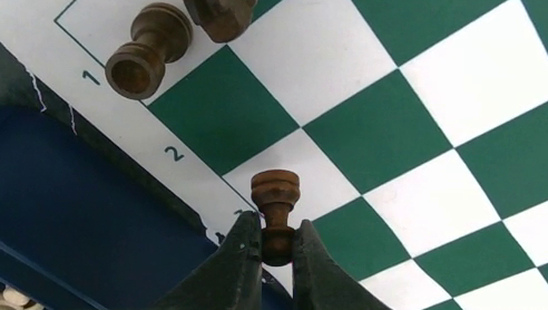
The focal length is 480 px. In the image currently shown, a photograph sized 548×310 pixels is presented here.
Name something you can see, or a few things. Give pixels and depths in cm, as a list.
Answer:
- rook (147, 55): 12.0 cm
- small brown pawn (274, 213): 14.2 cm

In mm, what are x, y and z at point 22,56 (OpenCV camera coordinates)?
(-80, -31, 155)

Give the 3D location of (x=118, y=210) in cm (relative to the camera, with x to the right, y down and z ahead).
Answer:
(-5.5, 2.0, 17.3)

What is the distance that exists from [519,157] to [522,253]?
5.0cm

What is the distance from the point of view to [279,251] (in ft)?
0.425

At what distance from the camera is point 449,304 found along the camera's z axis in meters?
0.210

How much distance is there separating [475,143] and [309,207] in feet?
0.208

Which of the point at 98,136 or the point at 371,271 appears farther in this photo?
the point at 371,271

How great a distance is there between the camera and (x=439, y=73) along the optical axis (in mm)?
144

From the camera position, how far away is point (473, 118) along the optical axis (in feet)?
0.500

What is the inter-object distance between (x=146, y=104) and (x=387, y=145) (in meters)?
0.082

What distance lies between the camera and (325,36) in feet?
0.463

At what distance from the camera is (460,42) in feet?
0.453

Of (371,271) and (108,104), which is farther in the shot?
(371,271)

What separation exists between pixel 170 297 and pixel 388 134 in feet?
0.323

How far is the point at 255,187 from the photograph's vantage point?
14.7cm

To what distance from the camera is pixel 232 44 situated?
0.478ft

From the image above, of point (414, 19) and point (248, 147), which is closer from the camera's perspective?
point (414, 19)
